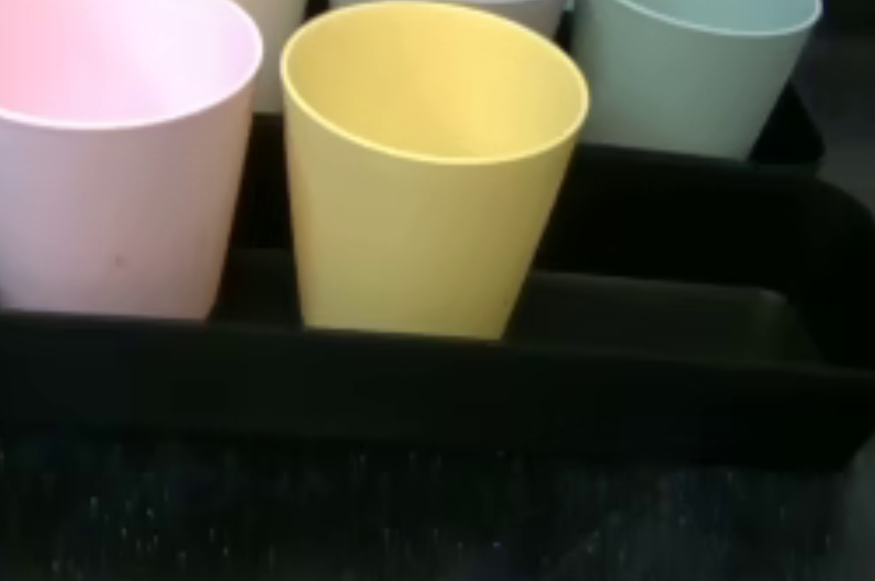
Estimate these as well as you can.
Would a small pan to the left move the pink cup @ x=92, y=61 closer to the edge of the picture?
no

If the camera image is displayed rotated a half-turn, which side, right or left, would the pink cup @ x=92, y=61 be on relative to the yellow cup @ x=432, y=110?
right

